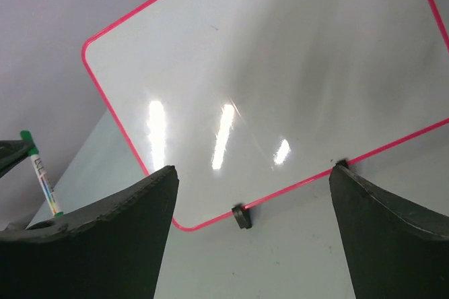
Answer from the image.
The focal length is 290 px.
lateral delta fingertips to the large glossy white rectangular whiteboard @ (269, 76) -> Right by 0.7 in
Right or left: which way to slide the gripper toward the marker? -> Left
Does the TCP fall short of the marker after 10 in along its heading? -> No
